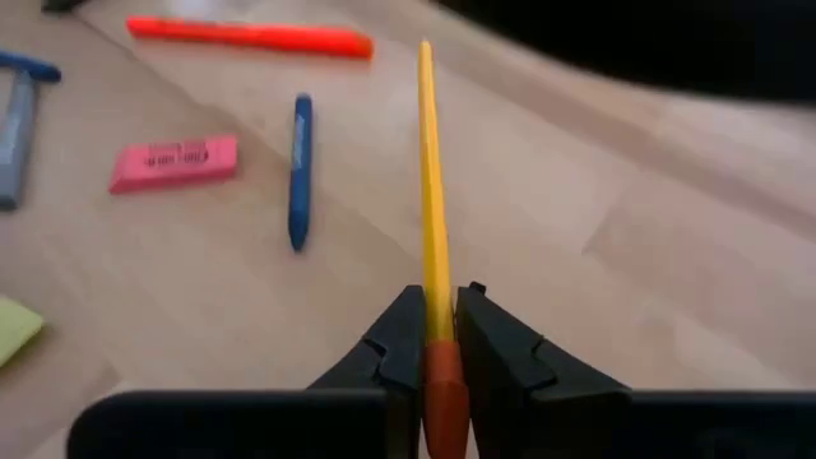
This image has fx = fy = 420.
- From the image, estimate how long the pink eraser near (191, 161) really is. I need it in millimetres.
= 48
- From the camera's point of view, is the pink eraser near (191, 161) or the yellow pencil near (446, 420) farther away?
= pink eraser
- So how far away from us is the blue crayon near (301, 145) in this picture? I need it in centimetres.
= 18.0
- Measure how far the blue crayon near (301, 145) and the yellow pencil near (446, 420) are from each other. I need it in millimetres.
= 134
